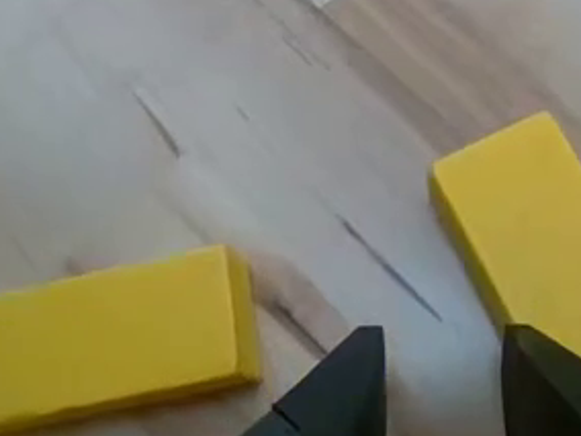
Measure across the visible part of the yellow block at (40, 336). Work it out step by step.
Real span ≈ 2.6 cm
Endpoints: (30, 288), (59, 418)
Span in pixels = √((59 − 30)² + (418 − 288)²) = 133 px
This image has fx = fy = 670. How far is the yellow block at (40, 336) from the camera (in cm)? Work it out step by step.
Depth = focal length × real span ÷ span in pixels = 670 × 2.6 ÷ 133 = 13.1 cm
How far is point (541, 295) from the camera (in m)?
0.115
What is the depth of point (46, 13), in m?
0.164
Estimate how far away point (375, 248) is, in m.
0.137
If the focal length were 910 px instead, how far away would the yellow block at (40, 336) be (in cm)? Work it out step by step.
Depth = focal length × real span ÷ span in pixels = 910 × 2.6 ÷ 133 = 17.8 cm
